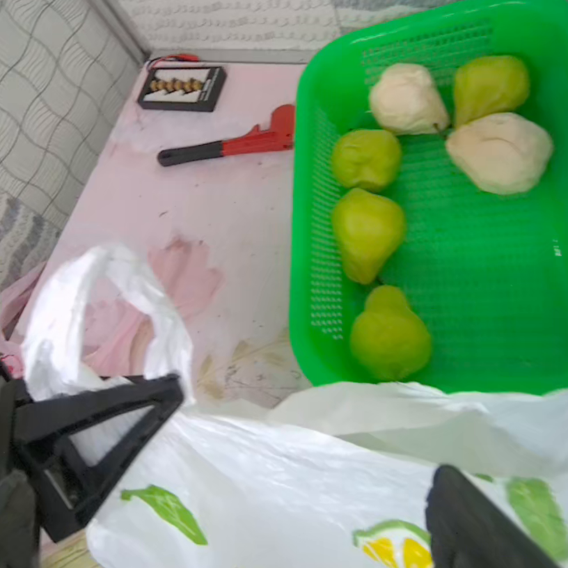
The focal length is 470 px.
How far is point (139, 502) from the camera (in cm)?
24.6
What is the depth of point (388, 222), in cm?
45.1
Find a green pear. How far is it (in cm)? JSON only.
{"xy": [390, 336], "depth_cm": 40.3}
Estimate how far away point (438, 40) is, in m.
0.50
